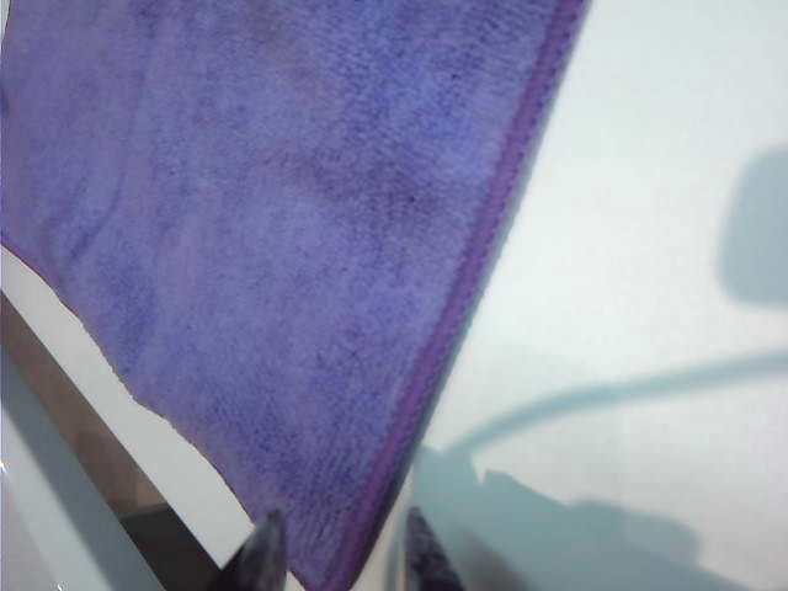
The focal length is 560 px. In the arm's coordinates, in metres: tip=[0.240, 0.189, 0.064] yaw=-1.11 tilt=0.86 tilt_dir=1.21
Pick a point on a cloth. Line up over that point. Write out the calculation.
Cloth: at (285, 222)
Spot straight below the gripper: (448, 474)
Gap right in the picture ≈ -0.049 m
Gap up in the picture ≈ 0.058 m
Picture right, in the arm's axes = (cos(yaw), sin(yaw)) = (cos(-1.11), sin(-1.11)) = (0.445, -0.896)
Picture up, in the arm's axes = (-sin(yaw), cos(yaw)) = (0.896, 0.445)
Move = gap right * picture right + gap up * picture up = -0.049 * (0.445, -0.896) + 0.058 * (0.896, 0.445) = (0.030, 0.070) m
New position = tip + move = (0.240, 0.189) + (0.030, 0.070) = (0.270, 0.259) m
Distance to move = sqrt(0.030^2 + 0.070^2) = 0.076 m
Lined up to begin with (within 0.02 m)? 0.076 >= 0.02, so no
